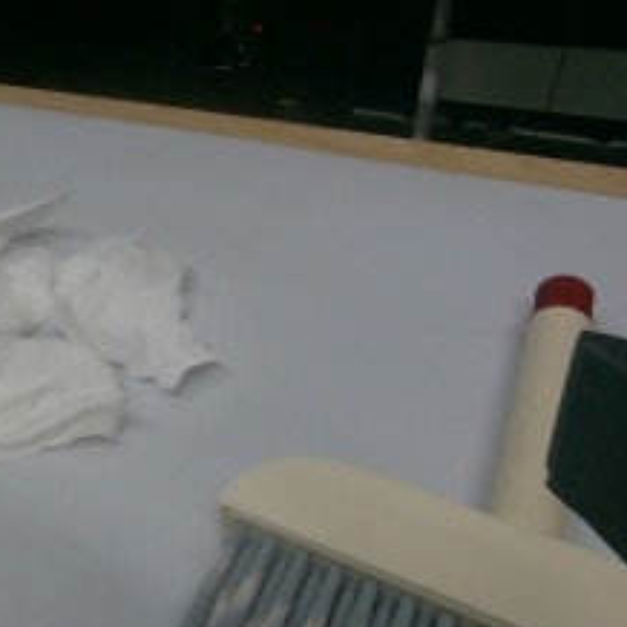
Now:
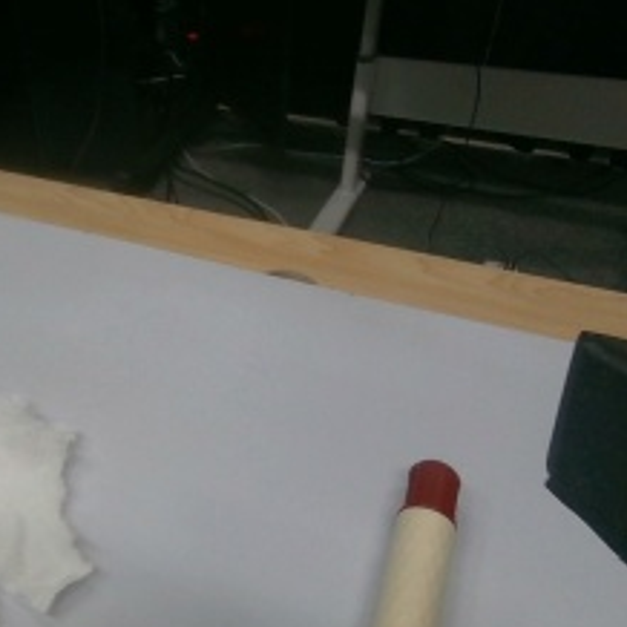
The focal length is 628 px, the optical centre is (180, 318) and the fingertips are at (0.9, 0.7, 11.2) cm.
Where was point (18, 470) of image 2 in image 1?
[136, 287]
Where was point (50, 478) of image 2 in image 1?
[168, 293]
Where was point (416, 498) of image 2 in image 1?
[549, 302]
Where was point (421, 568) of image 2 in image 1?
[560, 347]
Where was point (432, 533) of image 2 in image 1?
[569, 324]
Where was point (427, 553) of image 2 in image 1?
[565, 337]
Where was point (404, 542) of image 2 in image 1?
[539, 333]
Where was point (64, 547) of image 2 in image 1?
[186, 344]
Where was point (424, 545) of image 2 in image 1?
[561, 332]
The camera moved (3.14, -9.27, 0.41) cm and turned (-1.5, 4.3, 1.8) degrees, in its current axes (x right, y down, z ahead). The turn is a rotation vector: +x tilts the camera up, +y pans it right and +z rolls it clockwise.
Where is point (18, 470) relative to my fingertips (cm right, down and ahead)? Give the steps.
Match in image 1: (136, 287)
Lens distortion: small
Without the rotation = (136, 287) rotated by (1.5, -4.3, -1.8) degrees = (87, 272)
Parallax in y = 272 - 470 = -198 px
Pixels from centre = 272 - 318 = -46 px
Depth = (focal length * move down - pixels from centre * move ahead) / parallax = (628 * (-9.27) - (-46) * 0.41) / (-198) = (-5821.56 - (-18.86)) / (-198) = -5802.7 / (-198) = 29.3 cm
Right of the camera = (x - centre x) * depth / focal length = (18 - 180) * 29.3 / 628 = -7.6 cm
Down from the camera = (y - centre y) * depth / focal length = (470 - 318) * 29.3 / 628 = 7.1 cm
Offset = (right, down, depth) - fingertips = (-7.6, 7.1, 29.3) - (0.9, 0.7, 11.2) = (-8.5, 6.4, 18.1) cm
Is that point where the fingertips would close? no
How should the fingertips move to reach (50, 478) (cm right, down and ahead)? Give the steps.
Match in image 1: (168, 293)
Lens distortion: small
Without the rotation = (168, 293) rotated by (1.5, -4.3, -1.8) degrees = (120, 277)
Parallax in y = 277 - 478 = -201 px
Pixels from centre = 277 - 318 = -41 px
Depth = (focal length * move down - pixels from centre * move ahead) / parallax = (628 * (-9.27) - (-41) * 0.41) / (-201) = (-5821.56 - (-16.81)) / (-201) = -5804.75 / (-201) = 28.9 cm
Right of the camera = (x - centre x) * depth / focal length = (50 - 180) * 28.9 / 628 = -6.0 cm
Down from the camera = (y - centre y) * depth / focal length = (478 - 318) * 28.9 / 628 = 7.4 cm
Offset = (right, down, depth) - fingertips = (-6.0, 7.4, 28.9) - (0.9, 0.7, 11.2) = (-6.9, 6.7, 17.7) cm
Is that point where the fingertips would close? no
